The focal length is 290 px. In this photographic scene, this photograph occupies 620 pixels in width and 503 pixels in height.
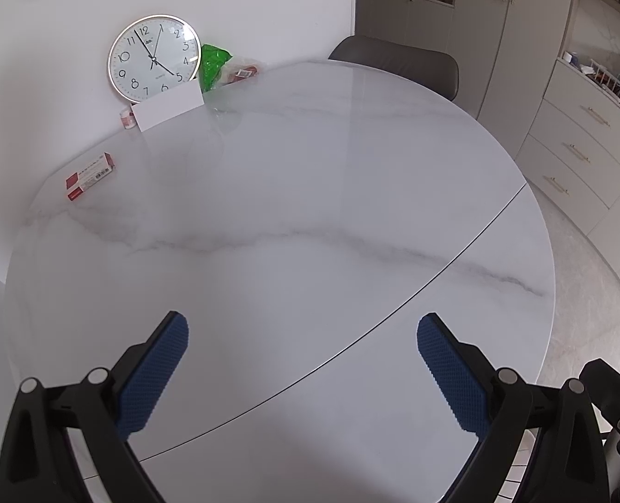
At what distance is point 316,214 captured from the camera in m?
0.45

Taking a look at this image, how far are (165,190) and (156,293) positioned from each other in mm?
221

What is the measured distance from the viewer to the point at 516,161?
1565mm

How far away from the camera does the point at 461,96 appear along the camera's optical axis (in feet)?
5.47

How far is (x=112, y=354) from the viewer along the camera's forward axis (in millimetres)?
316

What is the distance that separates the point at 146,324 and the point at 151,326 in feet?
0.04

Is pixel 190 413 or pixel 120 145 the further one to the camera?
pixel 120 145

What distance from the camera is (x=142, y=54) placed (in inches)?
19.69

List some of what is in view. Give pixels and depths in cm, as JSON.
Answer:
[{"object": "red wrapper", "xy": [243, 73], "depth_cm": 74.5}, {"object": "white card", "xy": [168, 111], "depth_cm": 62.4}, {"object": "round white marble table", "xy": [288, 198], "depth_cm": 46.7}, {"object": "grey chair", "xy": [394, 64], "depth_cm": 79.8}, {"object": "wall clock", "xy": [154, 59], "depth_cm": 52.7}, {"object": "green bag", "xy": [212, 65], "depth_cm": 64.0}]

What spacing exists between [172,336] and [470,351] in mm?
112

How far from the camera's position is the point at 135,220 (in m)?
0.45

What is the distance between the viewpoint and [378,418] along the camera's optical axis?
0.28 metres

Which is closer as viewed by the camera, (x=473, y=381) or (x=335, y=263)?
(x=473, y=381)

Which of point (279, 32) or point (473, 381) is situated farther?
point (279, 32)

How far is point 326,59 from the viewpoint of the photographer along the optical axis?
853 millimetres

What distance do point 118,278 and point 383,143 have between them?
565mm

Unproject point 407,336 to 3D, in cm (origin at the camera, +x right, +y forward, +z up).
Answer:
(12.5, 33.8, -10.9)

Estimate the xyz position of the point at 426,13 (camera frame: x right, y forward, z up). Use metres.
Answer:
(0.882, 1.401, 1.742)
